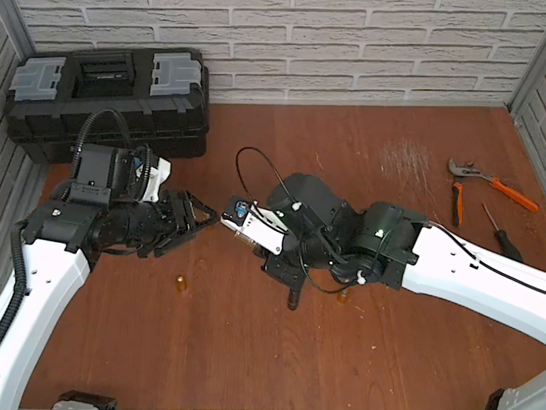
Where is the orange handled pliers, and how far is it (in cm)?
(466, 171), 108.7 cm
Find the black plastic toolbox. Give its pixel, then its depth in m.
(80, 104), 0.990 m
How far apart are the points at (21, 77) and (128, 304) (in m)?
0.53
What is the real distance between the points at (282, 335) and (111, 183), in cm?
45.4
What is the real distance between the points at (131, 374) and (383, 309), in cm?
46.1
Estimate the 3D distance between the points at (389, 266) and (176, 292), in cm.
52.9
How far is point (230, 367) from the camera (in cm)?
83.5
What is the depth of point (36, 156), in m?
1.08
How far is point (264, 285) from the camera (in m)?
0.93
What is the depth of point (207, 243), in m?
0.98
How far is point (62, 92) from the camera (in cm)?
100.6
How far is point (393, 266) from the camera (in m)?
0.49
